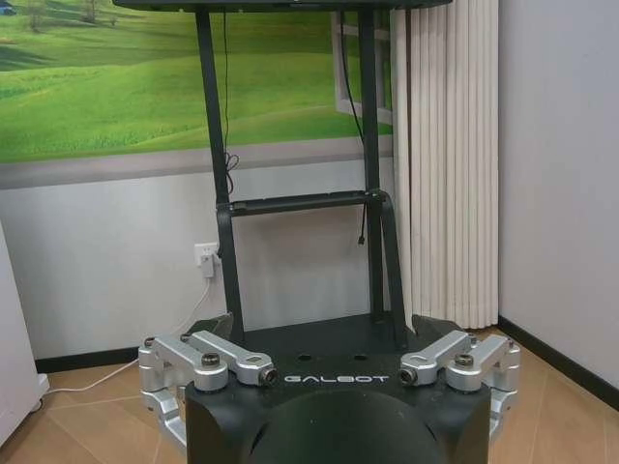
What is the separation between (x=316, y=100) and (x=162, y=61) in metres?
0.531

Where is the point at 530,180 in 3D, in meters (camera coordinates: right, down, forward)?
(0.742, -0.178, 1.239)

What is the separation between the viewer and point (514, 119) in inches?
50.21

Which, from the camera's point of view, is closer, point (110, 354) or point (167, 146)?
point (167, 146)

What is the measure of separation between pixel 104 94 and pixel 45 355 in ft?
3.184

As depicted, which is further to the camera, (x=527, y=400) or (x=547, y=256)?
(x=547, y=256)

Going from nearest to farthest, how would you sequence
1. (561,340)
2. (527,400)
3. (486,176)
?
(527,400), (561,340), (486,176)

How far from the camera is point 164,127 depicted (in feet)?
4.229

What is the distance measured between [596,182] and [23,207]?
1.763 metres

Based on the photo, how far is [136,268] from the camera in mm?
1373

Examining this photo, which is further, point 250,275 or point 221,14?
point 250,275

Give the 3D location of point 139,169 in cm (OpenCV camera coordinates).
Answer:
(-57.4, -22.4, 130.5)

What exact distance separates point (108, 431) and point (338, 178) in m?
1.093

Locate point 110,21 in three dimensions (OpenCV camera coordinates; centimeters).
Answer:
(-62.4, -68.2, 120.1)

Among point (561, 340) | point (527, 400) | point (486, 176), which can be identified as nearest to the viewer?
point (527, 400)

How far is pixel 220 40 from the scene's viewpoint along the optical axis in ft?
4.123

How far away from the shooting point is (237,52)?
1.274 meters

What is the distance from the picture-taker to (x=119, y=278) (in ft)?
4.496

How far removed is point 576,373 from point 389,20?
4.212ft

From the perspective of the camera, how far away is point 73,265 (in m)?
1.336

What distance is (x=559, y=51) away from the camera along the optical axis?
42.33 inches

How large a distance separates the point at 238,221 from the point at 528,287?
3.445 feet

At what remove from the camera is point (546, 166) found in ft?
3.827
